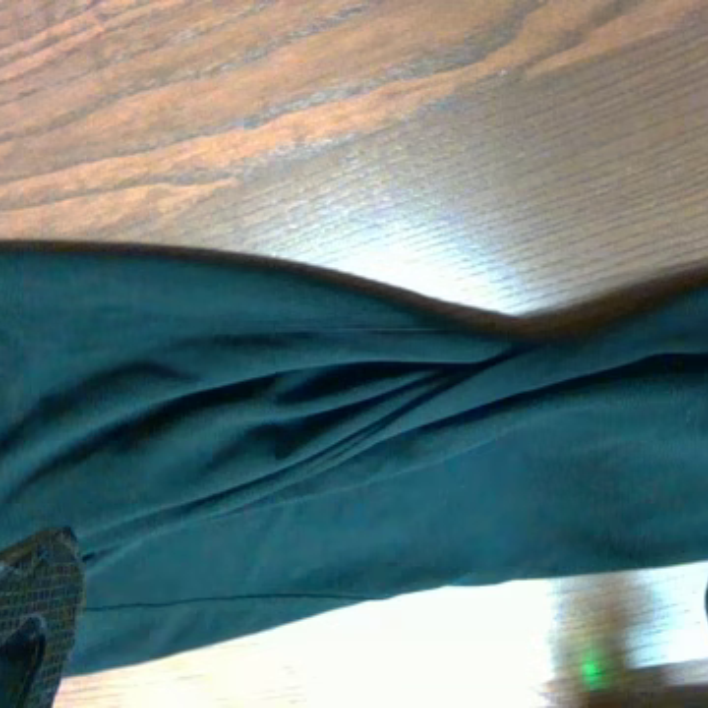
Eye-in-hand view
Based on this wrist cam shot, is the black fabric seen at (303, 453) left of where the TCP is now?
Yes

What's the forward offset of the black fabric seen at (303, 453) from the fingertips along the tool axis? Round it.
Around 20 cm to go.

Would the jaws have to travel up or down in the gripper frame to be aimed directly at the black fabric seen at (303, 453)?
You'd move down.

